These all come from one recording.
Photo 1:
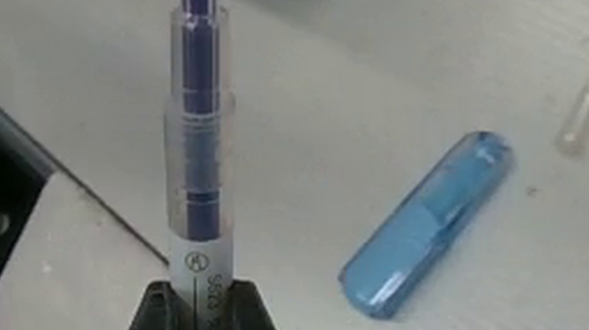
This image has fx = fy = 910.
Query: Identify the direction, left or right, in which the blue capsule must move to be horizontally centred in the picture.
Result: left
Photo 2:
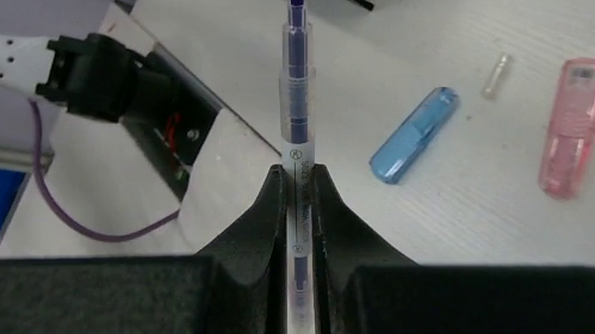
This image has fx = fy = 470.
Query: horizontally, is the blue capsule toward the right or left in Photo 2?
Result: right
